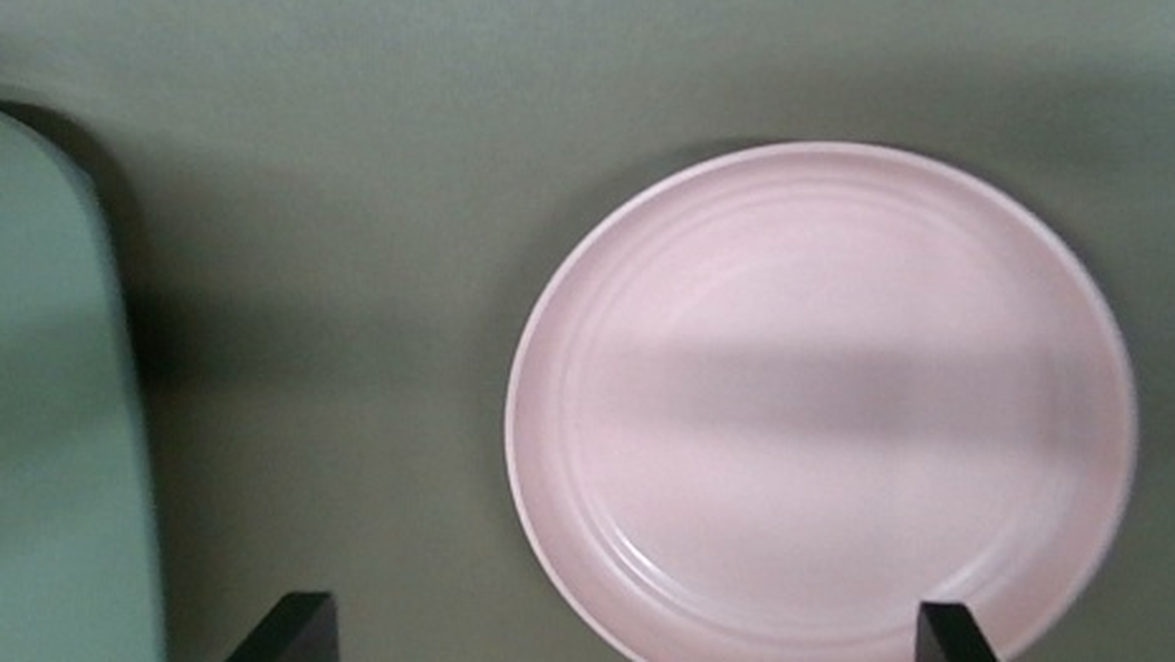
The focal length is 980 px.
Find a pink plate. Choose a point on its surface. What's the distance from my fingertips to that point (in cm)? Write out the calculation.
Where the fingertips would meet: at (628, 654), depth ≈ 16.4 cm
Pink plate: at (819, 387), depth ≈ 32.9 cm
Forward = object depth - fingertip depth = 32.9 - 16.4 = 16.5 cm
Right of the fingertips ≈ 5.4 cm
Down from the fingertips ≈ -2.7 cm
Straight-line distance = sqrt(forward^2 + right^2 + down^2) = sqrt(16.5^2 + 5.4^2 + (-2.7)^2) = 17.6 cm
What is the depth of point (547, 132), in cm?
31.4
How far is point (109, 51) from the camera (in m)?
0.315
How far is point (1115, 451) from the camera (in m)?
0.318
